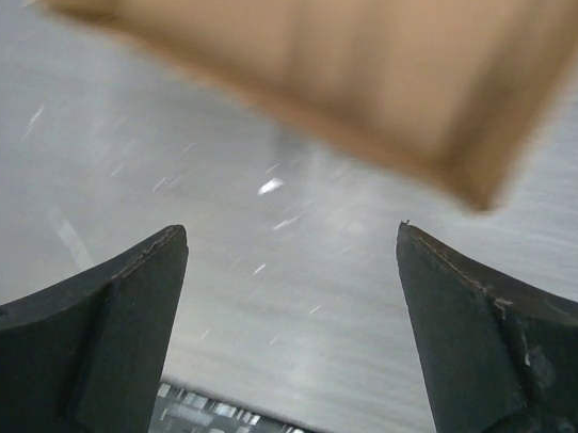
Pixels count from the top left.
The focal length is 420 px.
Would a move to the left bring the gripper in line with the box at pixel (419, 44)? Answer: no
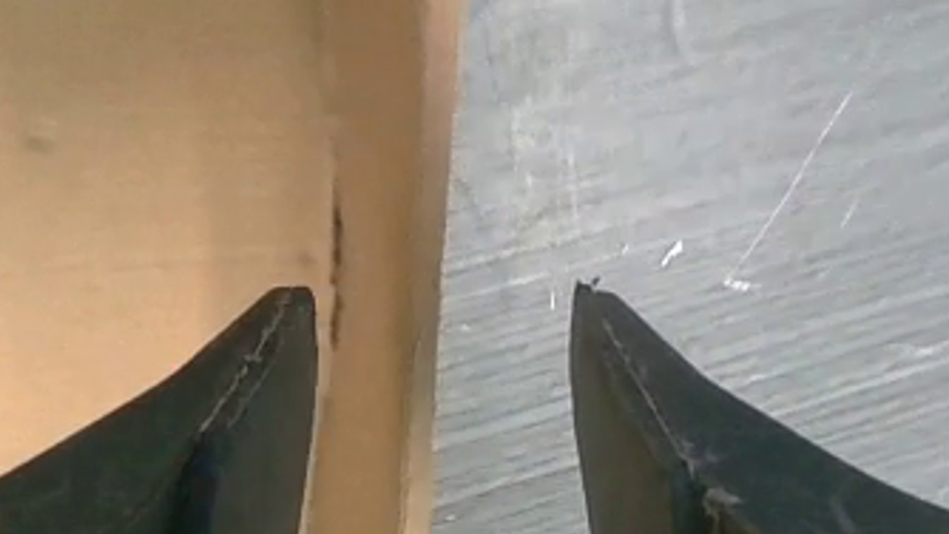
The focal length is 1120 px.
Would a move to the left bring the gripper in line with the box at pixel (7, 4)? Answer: yes
